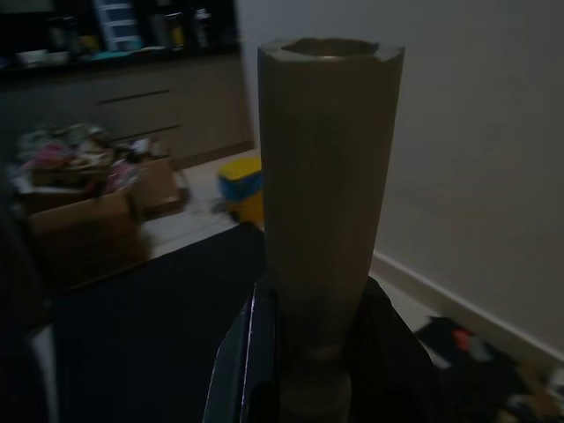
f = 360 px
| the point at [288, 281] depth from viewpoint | 7.4 cm |
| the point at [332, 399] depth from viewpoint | 8.9 cm |
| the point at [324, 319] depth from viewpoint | 7.7 cm |
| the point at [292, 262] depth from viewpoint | 7.1 cm |
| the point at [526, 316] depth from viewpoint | 81.3 cm |
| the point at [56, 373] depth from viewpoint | 96.5 cm |
